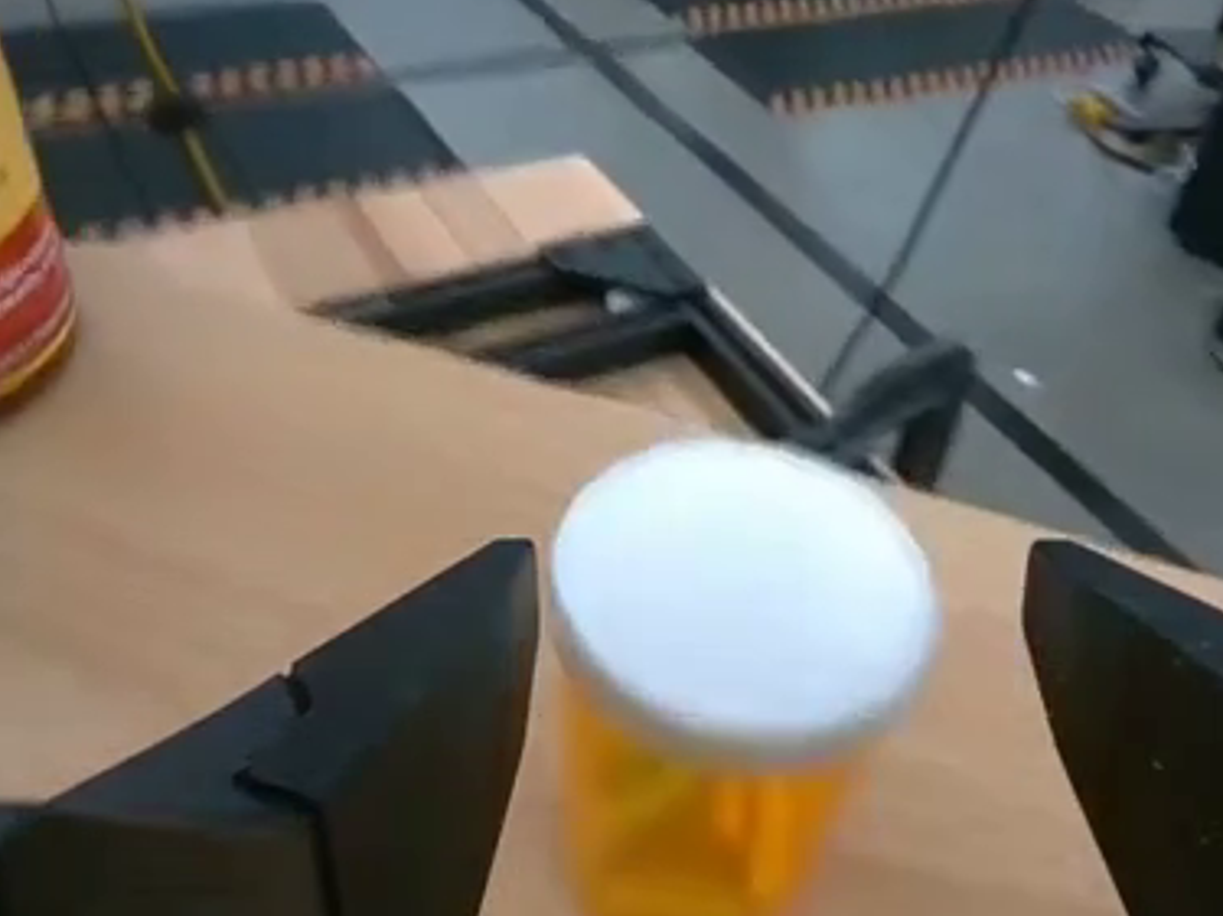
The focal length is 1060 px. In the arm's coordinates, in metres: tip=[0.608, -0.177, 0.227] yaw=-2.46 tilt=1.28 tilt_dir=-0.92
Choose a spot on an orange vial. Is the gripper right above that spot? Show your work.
Orange vial: pixel (728, 686)
Where the gripper would land: (784, 622)
Offset right in the picture ≈ -0.006 m
Offset up in the picture ≈ -0.008 m
Picture right, in the arm's axes = (cos(yaw), sin(yaw)) = (cos(-2.46), sin(-2.46)) = (-0.777, -0.630)
Picture up, in the arm's axes = (-sin(yaw), cos(yaw)) = (0.630, -0.777)
Move = offset right × picture right + offset up × picture up = -0.006 × (-0.777, -0.630) + (-0.008) × (0.630, -0.777) = (0.000, 0.010) m
Goal = tip + move = (0.608, -0.177) + (0.000, 0.010) = (0.608, -0.167) m
Length of the move = √(0.000² + 0.010²) = 0.010 m
Lined up (within 0.02 m)? 0.010 < 0.02, so yes
